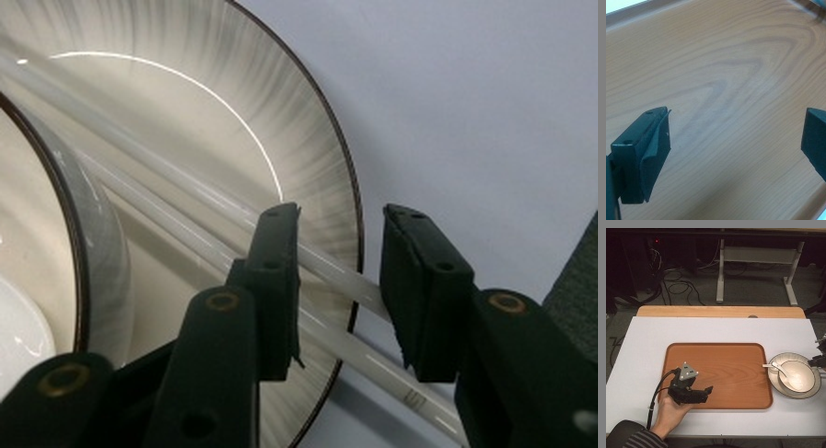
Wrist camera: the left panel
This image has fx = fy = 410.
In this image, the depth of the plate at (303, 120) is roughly 0.129 m.
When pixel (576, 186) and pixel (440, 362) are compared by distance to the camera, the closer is pixel (440, 362).
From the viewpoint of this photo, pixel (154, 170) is 0.141 m away.
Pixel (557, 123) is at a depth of 0.159 m.
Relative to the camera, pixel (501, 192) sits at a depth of 0.155 m.
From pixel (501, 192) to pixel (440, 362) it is 0.102 m.
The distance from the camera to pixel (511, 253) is 0.153 m.
